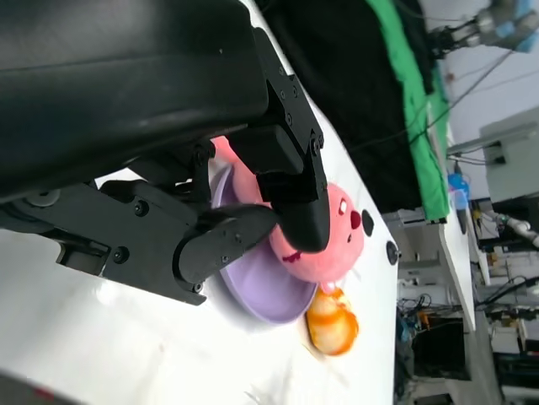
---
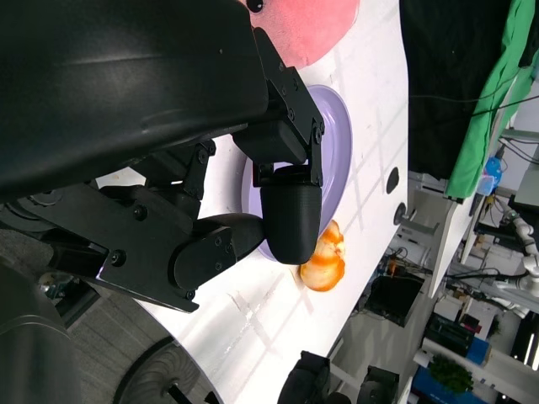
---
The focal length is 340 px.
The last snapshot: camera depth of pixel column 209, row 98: 0.074 metres
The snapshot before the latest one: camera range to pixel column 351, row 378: 0.516 metres
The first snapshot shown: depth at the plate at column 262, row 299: 0.375 metres
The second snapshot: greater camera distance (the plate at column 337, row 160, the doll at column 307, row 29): the plate
